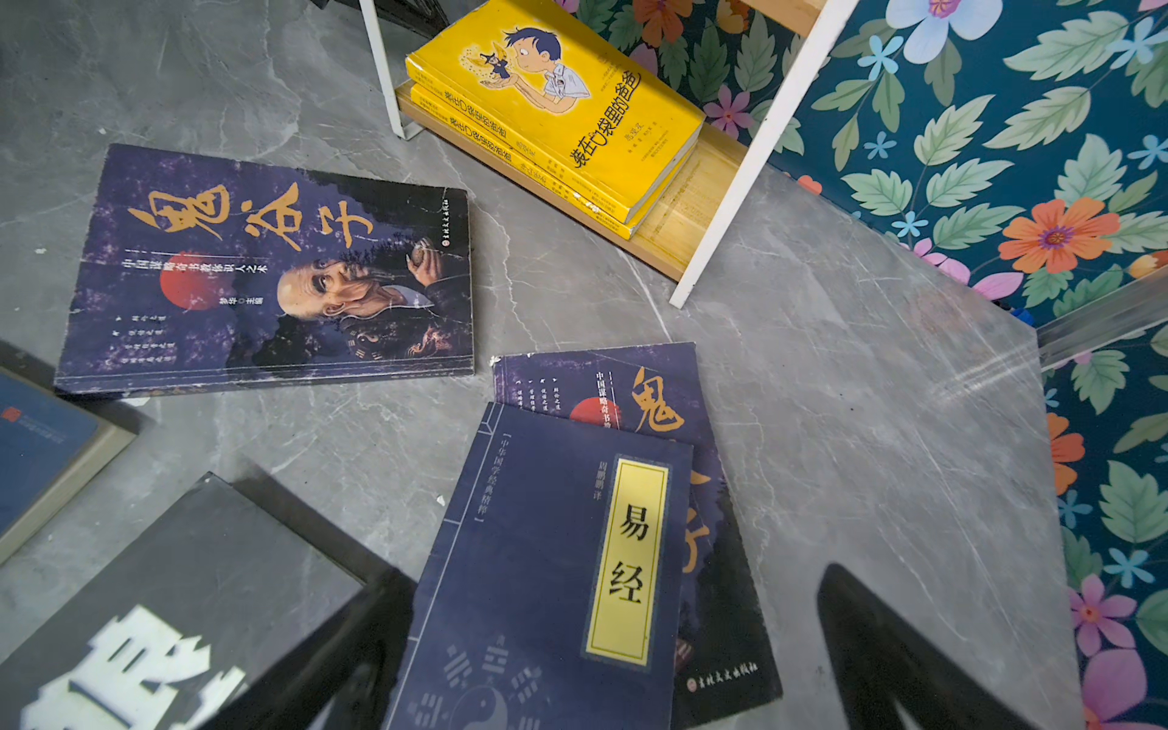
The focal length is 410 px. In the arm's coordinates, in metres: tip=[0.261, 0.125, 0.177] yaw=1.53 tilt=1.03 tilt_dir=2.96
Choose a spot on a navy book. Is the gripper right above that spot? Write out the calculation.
Navy book: pixel (543, 569)
Where the gripper would land: (546, 603)
Gap right in the image ≈ -0.002 m
Gap up in the image ≈ 0.014 m
Image right, in the arm's axes = (cos(yaw), sin(yaw)) = (cos(1.53), sin(1.53)) = (0.041, 0.999)
Image up, in the arm's axes = (-sin(yaw), cos(yaw)) = (-0.999, 0.041)
Move = gap right × image right + gap up × image up = -0.002 × (0.041, 0.999) + 0.014 × (-0.999, 0.041) = (-0.014, -0.001) m
New position = tip + move = (0.261, 0.125) + (-0.014, -0.001) = (0.247, 0.124) m
Distance to move = √((-0.014)² + (-0.001)²) = 0.014 m
Lined up (within 0.02 m)? 0.014 < 0.02, so yes
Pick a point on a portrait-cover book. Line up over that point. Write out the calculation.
Portrait-cover book: pixel (657, 391)
Where the gripper would land: (546, 603)
Gap right in the image ≈ 0.073 m
Gap up in the image ≈ 0.123 m
Image right, in the arm's axes = (cos(yaw), sin(yaw)) = (cos(1.53), sin(1.53)) = (0.041, 0.999)
Image up, in the arm's axes = (-sin(yaw), cos(yaw)) = (-0.999, 0.041)
Move = gap right × image right + gap up × image up = 0.073 × (0.041, 0.999) + 0.123 × (-0.999, 0.041) = (-0.120, 0.078) m
New position = tip + move = (0.261, 0.125) + (-0.120, 0.078) = (0.141, 0.203) m
Distance to move = √((-0.120)² + 0.078²) = 0.143 m
Lined up to begin with (within 0.02 m)? 0.143 ≥ 0.02, so no
